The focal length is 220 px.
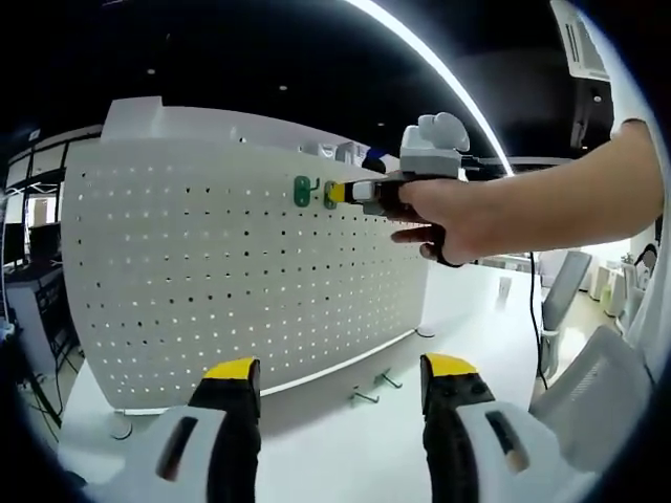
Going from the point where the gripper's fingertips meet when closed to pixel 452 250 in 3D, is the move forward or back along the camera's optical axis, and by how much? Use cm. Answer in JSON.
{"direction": "forward", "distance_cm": 6.7}

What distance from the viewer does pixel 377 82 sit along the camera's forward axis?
2042 millimetres

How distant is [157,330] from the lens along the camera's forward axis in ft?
0.64

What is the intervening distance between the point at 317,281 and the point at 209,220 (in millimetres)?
181

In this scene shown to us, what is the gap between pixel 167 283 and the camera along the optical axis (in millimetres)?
203

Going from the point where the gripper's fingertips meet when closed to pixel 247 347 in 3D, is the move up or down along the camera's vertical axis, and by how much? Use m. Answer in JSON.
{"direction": "down", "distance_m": 0.078}

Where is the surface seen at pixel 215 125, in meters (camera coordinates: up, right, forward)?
(1.610, -1.508, 2.070)

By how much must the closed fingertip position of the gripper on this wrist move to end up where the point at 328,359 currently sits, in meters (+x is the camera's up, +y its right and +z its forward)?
(-0.140, -0.015, 0.251)

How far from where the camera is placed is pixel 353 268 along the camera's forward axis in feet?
1.25

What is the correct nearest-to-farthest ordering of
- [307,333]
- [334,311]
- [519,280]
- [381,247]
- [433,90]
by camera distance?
[307,333], [334,311], [381,247], [519,280], [433,90]

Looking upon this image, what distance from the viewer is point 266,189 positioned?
0.27 meters

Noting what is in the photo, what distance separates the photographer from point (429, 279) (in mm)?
1190

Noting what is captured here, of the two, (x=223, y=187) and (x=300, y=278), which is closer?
(x=223, y=187)

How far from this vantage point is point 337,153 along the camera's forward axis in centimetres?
278.3

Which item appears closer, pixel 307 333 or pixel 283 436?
pixel 283 436

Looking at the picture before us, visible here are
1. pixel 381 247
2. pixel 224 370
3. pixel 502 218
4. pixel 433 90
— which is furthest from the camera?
pixel 433 90

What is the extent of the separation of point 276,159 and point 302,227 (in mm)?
103

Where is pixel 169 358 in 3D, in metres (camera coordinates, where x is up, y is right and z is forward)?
(-0.134, -0.221, 0.204)

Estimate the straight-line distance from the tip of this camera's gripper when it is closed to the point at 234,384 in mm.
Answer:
64

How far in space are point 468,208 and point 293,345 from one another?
30.2 centimetres

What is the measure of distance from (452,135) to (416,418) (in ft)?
1.22

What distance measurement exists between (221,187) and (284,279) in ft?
0.49

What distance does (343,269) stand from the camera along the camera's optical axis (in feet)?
1.21

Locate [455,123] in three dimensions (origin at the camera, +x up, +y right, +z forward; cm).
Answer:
(13.8, 12.1, 17.6)

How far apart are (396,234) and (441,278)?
1.09 m

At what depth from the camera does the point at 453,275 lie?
4.240ft

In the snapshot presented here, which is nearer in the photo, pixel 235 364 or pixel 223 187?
pixel 235 364
